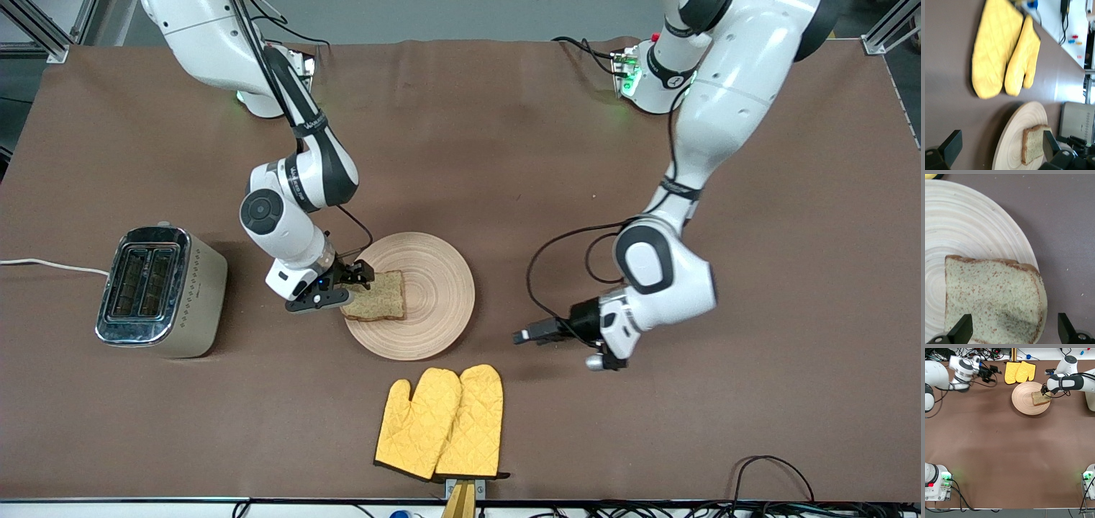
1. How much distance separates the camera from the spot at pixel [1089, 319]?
19.9cm
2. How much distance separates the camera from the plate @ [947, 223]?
22.6cm
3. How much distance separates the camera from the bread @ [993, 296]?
18.6cm
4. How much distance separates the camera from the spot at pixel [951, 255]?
22.0cm
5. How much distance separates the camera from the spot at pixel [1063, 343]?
12.3cm
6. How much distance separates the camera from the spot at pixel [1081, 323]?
20.2cm
